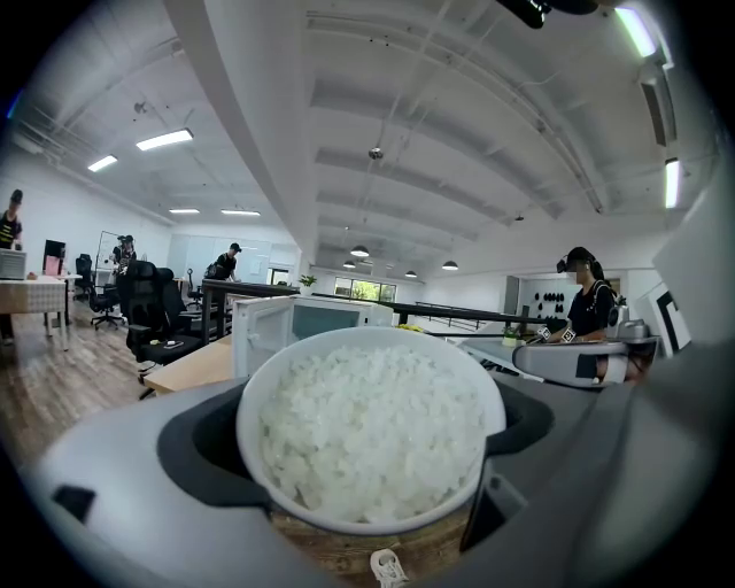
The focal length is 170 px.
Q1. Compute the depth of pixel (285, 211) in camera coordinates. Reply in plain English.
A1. Around 7.7 ft.

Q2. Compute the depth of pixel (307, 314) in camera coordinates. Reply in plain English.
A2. Around 3.0 ft.

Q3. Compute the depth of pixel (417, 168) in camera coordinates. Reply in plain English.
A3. Around 9.7 ft.

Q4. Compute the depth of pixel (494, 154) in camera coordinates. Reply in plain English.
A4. Around 7.2 ft.

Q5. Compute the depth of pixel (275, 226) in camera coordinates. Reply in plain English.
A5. Around 14.6 ft.

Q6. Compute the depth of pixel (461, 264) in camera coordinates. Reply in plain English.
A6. Around 18.7 ft.

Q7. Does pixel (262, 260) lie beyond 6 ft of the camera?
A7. Yes

